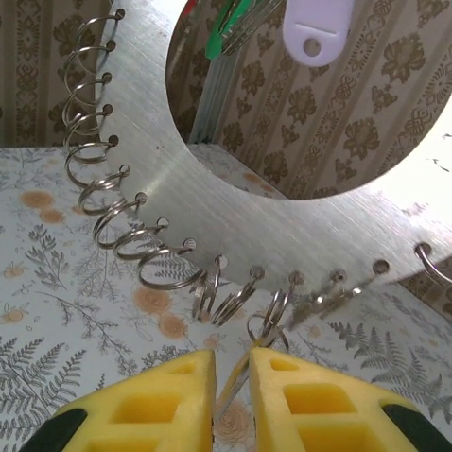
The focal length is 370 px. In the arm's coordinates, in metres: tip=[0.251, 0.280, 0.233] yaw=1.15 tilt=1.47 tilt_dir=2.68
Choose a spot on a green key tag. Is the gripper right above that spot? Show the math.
Green key tag: at (231, 16)
Where the gripper would land: below the picture
Error right in the picture ≈ -0.021 m
Error up in the picture ≈ 0.093 m
Picture right, in the arm's axes = (cos(yaw), sin(yaw)) = (cos(1.15), sin(1.15)) = (0.408, 0.913)
Picture up, in the arm's axes = (-sin(yaw), cos(yaw)) = (-0.913, 0.408)
Move = error right × picture right + error up × picture up = -0.021 × (0.408, 0.913) + 0.093 × (-0.913, 0.408) = (-0.093, 0.019) m
Target = tip + move = (0.251, 0.280) + (-0.093, 0.019) = (0.158, 0.299) m
Distance to move = √((-0.093)² + 0.019²) = 0.095 m
Lined up (within 0.02 m)? 0.095 ≥ 0.02, so no
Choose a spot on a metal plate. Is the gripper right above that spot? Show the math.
Metal plate: at (378, 220)
Where the gripper would land: below the picture
Error right in the picture ≈ 0.031 m
Error up in the picture ≈ 0.025 m
Picture right, in the arm's axes = (cos(yaw), sin(yaw)) = (cos(1.15), sin(1.15)) = (0.408, 0.913)
Picture up, in the arm's axes = (-sin(yaw), cos(yaw)) = (-0.913, 0.408)
Move = error right × picture right + error up × picture up = 0.031 × (0.408, 0.913) + 0.025 × (-0.913, 0.408) = (-0.010, 0.039) m
Target = tip + move = (0.251, 0.280) + (-0.010, 0.039) = (0.241, 0.319) m
Distance to move = √((-0.010)² + 0.039²) = 0.040 m
Lined up (within 0.02 m)? 0.040 ≥ 0.02, so no
